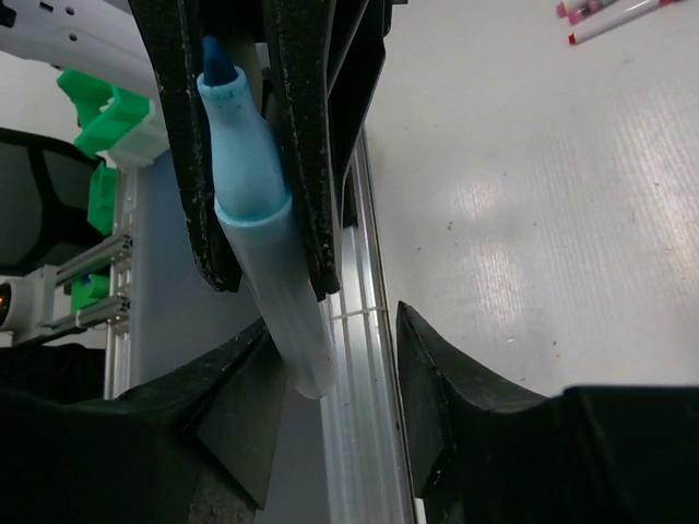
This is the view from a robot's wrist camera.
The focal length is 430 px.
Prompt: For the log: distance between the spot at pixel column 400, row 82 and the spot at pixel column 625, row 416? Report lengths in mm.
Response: About 537 mm.

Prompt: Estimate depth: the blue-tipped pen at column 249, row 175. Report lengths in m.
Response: About 0.073 m.

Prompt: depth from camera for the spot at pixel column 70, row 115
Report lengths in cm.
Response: About 143.7 cm.

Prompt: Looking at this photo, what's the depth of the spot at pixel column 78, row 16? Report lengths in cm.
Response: About 31.8 cm.

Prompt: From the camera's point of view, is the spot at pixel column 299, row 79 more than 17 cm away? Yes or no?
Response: No.

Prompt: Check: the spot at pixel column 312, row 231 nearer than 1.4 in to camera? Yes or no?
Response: No.

